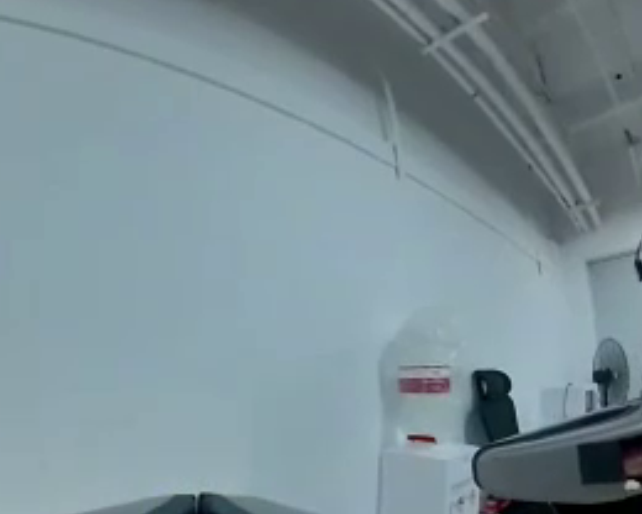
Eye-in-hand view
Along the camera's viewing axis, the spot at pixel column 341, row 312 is 1.6 m out.
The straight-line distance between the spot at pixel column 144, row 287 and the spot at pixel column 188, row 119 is 0.7 m.
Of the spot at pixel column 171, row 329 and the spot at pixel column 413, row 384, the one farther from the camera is the spot at pixel column 413, row 384.
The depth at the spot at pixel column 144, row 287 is 1.0 m.
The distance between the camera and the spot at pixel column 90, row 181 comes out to 1.0 m.
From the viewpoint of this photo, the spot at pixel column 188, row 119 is 1.4 m away.
